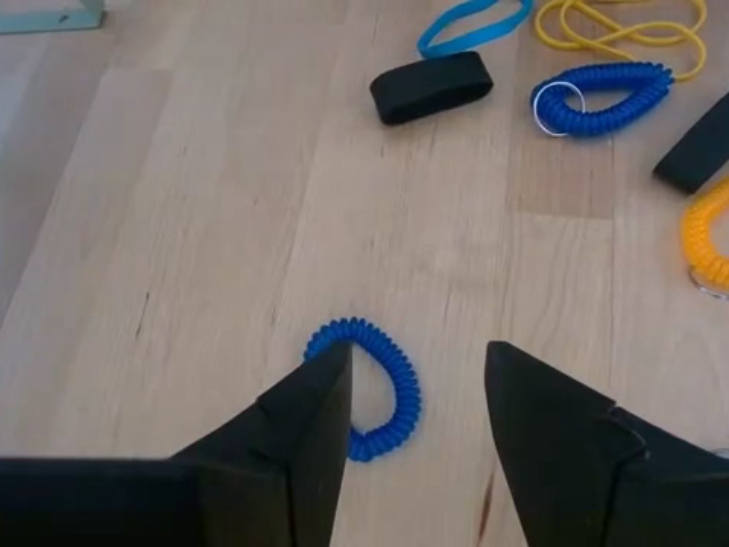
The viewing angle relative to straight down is 22 deg.
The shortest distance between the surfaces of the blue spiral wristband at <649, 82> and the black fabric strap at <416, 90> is 1.8 cm.
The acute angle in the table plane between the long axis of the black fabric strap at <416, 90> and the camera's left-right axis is 15 deg.
